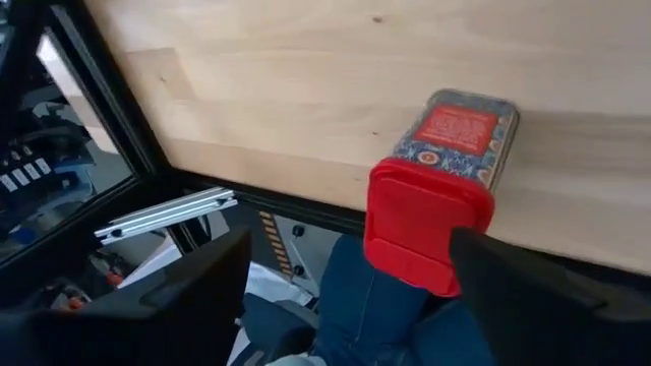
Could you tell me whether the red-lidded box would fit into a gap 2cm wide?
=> no
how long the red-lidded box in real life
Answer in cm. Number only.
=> 10.1
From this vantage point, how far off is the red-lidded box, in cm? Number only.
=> 11.7
